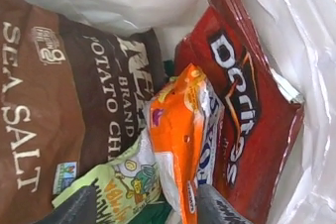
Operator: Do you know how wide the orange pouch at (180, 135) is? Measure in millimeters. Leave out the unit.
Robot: 50
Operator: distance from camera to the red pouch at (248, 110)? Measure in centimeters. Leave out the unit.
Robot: 30.0
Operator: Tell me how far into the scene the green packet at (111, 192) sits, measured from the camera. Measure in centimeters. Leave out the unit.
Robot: 30.9
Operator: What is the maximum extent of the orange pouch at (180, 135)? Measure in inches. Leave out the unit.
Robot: 4.3
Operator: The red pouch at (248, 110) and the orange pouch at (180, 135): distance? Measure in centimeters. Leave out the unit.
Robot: 6.1
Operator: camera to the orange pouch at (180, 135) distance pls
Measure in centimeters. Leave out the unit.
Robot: 27.8
